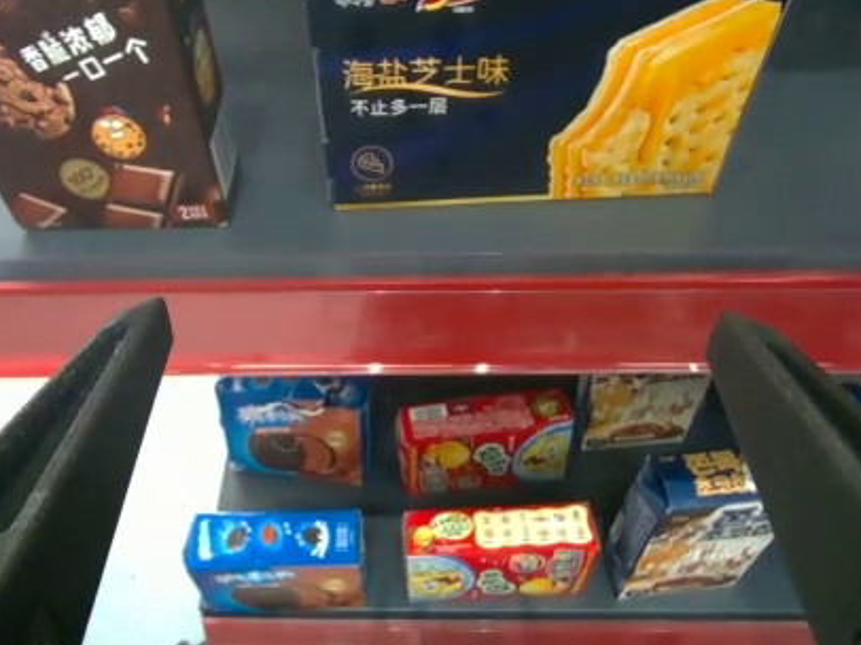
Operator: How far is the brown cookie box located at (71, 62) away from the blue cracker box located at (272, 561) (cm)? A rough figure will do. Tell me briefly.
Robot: It comes to 37 centimetres.
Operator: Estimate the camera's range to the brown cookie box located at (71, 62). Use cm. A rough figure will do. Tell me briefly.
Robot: Close to 23 centimetres.
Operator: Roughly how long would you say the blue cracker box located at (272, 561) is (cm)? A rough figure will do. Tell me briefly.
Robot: Maybe 13 centimetres.
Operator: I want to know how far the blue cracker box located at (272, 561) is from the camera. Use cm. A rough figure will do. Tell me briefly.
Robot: That's 51 centimetres.
